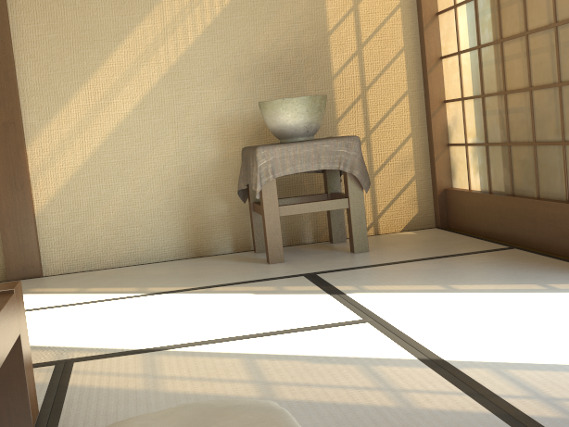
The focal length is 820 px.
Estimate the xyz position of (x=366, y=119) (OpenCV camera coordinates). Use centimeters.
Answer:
(47, -55, 484)

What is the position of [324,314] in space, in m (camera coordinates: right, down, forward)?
(0.14, 0.36, 2.91)

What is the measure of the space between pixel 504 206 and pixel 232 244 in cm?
152

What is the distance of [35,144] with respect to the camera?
177 inches

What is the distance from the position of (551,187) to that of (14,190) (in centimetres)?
275

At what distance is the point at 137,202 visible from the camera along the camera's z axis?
4.63 m

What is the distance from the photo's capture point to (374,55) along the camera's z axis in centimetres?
482

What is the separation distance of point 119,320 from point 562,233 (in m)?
1.92

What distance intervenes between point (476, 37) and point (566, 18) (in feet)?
2.81

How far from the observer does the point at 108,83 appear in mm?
4545

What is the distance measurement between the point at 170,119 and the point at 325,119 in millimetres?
901

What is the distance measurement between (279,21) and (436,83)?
3.20ft

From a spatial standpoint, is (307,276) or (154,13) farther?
(154,13)

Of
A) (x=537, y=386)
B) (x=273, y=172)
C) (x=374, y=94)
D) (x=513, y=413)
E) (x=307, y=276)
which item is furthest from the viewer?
(x=374, y=94)

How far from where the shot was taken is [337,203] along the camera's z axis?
4.19 meters

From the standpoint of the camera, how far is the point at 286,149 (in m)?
4.09

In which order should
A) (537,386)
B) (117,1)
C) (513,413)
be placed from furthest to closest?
(117,1)
(537,386)
(513,413)

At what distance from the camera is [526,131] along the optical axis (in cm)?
393

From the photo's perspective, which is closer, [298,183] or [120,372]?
[120,372]

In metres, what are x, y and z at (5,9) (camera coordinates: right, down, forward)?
(-1.51, -1.10, 4.34)

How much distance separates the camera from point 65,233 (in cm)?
456

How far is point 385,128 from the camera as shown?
4.87 metres

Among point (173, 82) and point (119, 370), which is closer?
point (119, 370)
